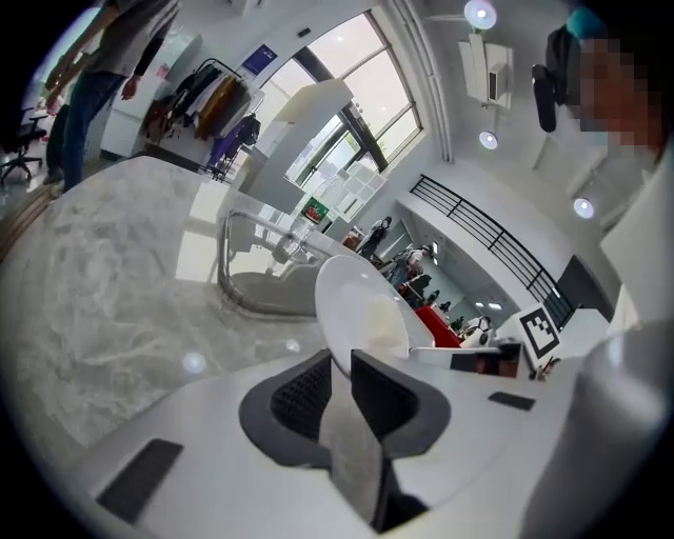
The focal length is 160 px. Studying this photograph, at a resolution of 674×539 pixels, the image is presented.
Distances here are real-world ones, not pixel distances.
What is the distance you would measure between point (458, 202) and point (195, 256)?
566.4cm

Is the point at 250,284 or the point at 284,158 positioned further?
the point at 284,158

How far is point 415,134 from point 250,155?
464.8 cm

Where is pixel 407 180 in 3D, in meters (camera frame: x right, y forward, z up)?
(2.145, 4.425, 2.856)

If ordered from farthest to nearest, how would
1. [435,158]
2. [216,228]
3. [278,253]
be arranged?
[435,158]
[278,253]
[216,228]

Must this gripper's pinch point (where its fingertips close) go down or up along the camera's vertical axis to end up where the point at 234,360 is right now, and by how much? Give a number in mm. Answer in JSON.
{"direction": "down", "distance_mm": 27}

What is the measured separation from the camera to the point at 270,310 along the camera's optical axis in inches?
7.27

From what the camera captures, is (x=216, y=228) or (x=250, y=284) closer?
(x=250, y=284)

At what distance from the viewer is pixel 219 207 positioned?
0.874 ft

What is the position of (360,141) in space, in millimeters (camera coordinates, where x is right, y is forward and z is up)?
(496, 3106, 3029)

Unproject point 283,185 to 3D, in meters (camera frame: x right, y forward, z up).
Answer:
(-0.604, 1.544, 0.914)

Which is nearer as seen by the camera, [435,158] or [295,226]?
[295,226]

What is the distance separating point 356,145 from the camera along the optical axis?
125.42 inches

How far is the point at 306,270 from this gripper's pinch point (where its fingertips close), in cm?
24.7

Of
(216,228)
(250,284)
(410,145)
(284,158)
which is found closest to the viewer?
(250,284)

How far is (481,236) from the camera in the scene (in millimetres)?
3499

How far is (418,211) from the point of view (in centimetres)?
443.2

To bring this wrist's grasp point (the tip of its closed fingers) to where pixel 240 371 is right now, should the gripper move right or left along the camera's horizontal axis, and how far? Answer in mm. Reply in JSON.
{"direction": "left", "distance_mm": 94}

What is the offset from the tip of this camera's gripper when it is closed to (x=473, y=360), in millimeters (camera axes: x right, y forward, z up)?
(138, 18, -46)

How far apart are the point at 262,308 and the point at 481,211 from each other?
5.617 metres

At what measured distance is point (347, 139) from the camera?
2.974 m

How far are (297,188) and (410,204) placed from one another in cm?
417.5

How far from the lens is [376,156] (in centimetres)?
359.0

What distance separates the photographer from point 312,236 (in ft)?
1.830

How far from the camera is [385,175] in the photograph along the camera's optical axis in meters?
3.926

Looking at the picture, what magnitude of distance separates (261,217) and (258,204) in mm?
105

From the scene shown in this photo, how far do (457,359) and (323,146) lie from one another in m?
3.899
